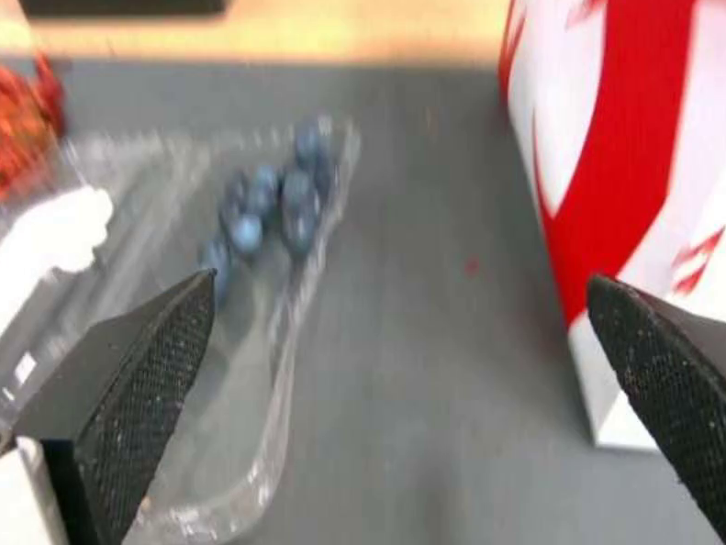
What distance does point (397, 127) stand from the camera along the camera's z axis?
0.36m

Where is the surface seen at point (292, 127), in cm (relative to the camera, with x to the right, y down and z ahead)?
(-5.8, -8.9, 36.3)

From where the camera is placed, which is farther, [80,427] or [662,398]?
[662,398]

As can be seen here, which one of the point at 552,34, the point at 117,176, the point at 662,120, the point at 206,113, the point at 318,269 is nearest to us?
the point at 662,120

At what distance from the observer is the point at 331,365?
0.22 m

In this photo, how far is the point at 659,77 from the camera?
0.478 ft

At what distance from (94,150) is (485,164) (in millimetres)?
300

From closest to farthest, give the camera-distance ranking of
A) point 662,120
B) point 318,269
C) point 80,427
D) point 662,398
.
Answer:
point 80,427 < point 662,398 < point 662,120 < point 318,269

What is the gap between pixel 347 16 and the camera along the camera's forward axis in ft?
1.76

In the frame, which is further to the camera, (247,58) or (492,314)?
(247,58)

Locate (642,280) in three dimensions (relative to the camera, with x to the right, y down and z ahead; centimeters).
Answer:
(10.0, 0.2, 15.8)

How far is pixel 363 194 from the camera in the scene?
30.5cm

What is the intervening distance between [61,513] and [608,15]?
0.20 meters

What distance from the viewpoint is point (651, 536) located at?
0.17m

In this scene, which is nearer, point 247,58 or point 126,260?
point 126,260

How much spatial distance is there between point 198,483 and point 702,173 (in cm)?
19.7

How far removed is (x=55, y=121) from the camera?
1.107ft

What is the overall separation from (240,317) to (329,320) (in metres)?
0.05

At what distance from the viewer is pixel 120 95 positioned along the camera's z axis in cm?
40.2

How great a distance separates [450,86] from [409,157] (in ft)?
0.36

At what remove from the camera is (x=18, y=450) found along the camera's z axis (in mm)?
63

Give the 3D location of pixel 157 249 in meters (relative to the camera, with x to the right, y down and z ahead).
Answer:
(-0.125, -0.011, 0.270)

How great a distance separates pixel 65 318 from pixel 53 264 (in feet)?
0.13
